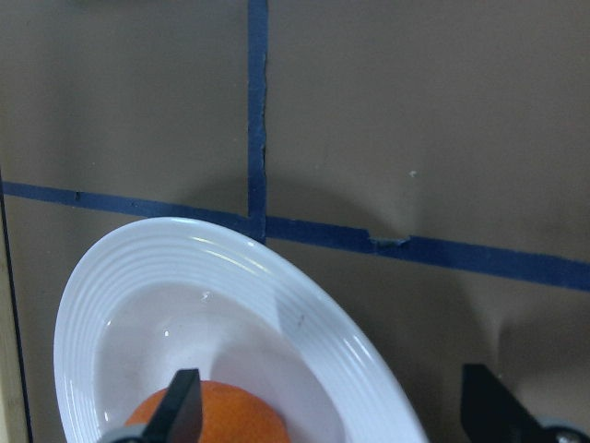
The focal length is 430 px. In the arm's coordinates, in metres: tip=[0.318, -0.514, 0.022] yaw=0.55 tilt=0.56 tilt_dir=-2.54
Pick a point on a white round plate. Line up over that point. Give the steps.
White round plate: at (169, 295)
Spot straight below the gripper: (329, 378)
Offset right in the picture: about -0.085 m
Offset up in the picture: about 0.020 m
Picture right, in the arm's axes = (cos(yaw), sin(yaw)) = (cos(0.55), sin(0.55)) = (0.853, 0.523)
Picture up, in the arm's axes = (-sin(yaw), cos(yaw)) = (-0.523, 0.853)
Move = offset right * picture right + offset up * picture up = -0.085 * (0.853, 0.523) + 0.020 * (-0.523, 0.853) = (-0.083, -0.027) m
New position = tip + move = (0.318, -0.514) + (-0.083, -0.027) = (0.235, -0.541) m
Length of the move = sqrt((-0.083)^2 + (-0.027)^2) = 0.087 m
Already lined up (within 0.02 m)? 0.087 >= 0.02, so no
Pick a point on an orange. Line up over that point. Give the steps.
Orange: at (236, 417)
Spot straight below the gripper: (329, 378)
Offset right in the picture: about -0.041 m
Offset up in the picture: about -0.024 m
Picture right, in the arm's axes = (cos(yaw), sin(yaw)) = (cos(0.55), sin(0.55)) = (0.853, 0.523)
Picture up, in the arm's axes = (-sin(yaw), cos(yaw)) = (-0.523, 0.853)
Move = offset right * picture right + offset up * picture up = -0.041 * (0.853, 0.523) + (-0.024) * (-0.523, 0.853) = (-0.022, -0.042) m
New position = tip + move = (0.318, -0.514) + (-0.022, -0.042) = (0.296, -0.556) m
Length of the move = sqrt((-0.022)^2 + (-0.042)^2) = 0.047 m
Already lined up (within 0.02 m)? 0.047 >= 0.02, so no
